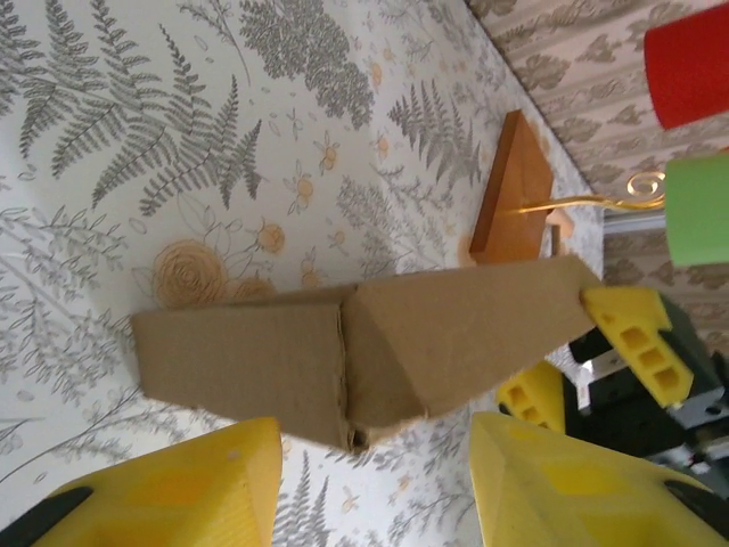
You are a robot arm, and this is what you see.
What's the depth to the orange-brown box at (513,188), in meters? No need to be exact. 0.50 metres
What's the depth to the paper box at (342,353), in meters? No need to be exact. 0.12 metres
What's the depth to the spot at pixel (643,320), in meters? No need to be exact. 0.21 metres
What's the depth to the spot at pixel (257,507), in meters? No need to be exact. 0.08 metres
